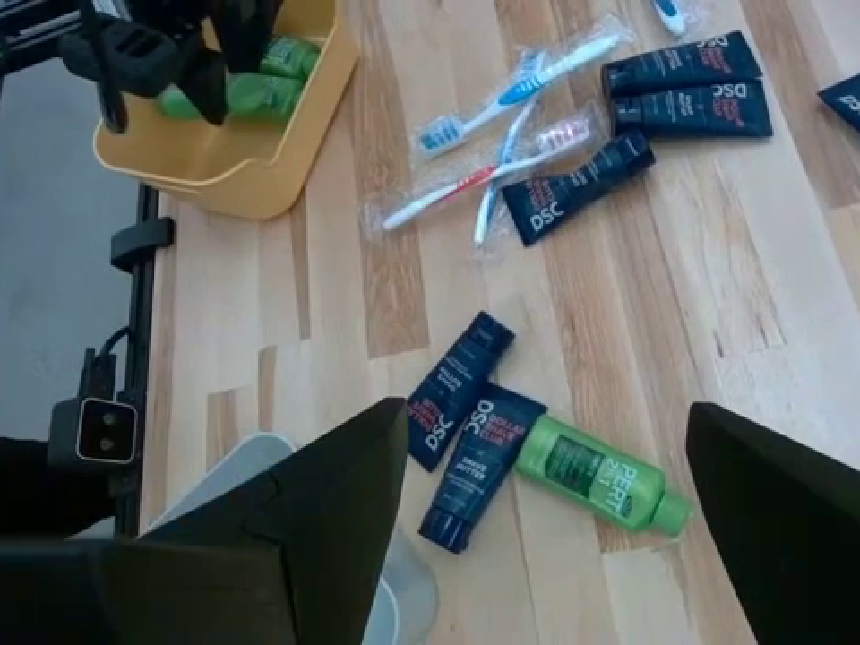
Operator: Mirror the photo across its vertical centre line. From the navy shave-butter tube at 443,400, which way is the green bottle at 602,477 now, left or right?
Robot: Left.
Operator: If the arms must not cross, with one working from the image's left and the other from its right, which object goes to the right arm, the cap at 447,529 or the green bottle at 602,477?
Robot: The green bottle.
